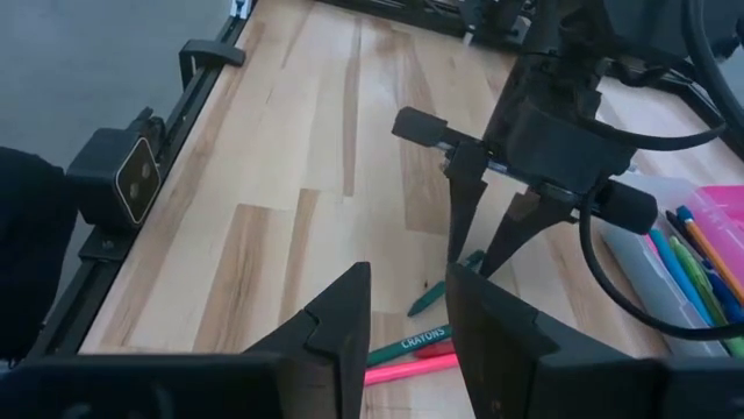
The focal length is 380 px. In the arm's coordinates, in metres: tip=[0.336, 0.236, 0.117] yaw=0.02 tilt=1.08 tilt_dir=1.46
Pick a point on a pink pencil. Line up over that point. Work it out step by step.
Pink pencil: at (391, 373)
Spot straight below the gripper: (331, 399)
Error right in the picture ≈ 0.033 m
Error up in the picture ≈ 0.016 m
Picture right, in the arm's axes = (cos(yaw), sin(yaw)) = (cos(0.02), sin(0.02)) = (1.000, 0.020)
Picture up, in the arm's axes = (-sin(yaw), cos(yaw)) = (-0.020, 1.000)
Move = error right * picture right + error up * picture up = 0.033 * (1.000, 0.020) + 0.016 * (-0.020, 1.000) = (0.033, 0.017) m
Goal = tip + move = (0.336, 0.236) + (0.033, 0.017) = (0.369, 0.253) m
Distance to move = sqrt(0.033^2 + 0.017^2) = 0.037 m
Lined up already (within 0.02 m)? 0.037 >= 0.02, so no
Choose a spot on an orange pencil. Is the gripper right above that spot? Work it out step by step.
Orange pencil: at (682, 211)
Spot straight below the gripper: (331, 399)
Error right in the picture ≈ 0.351 m
Error up in the picture ≈ 0.199 m
Picture right, in the arm's axes = (cos(yaw), sin(yaw)) = (cos(0.02), sin(0.02)) = (1.000, 0.020)
Picture up, in the arm's axes = (-sin(yaw), cos(yaw)) = (-0.020, 1.000)
Move = error right * picture right + error up * picture up = 0.351 * (1.000, 0.020) + 0.199 * (-0.020, 1.000) = (0.347, 0.206) m
Goal = tip + move = (0.336, 0.236) + (0.347, 0.206) = (0.683, 0.442) m
Distance to move = sqrt(0.347^2 + 0.206^2) = 0.404 m
Lined up (within 0.02 m)? 0.404 >= 0.02, so no
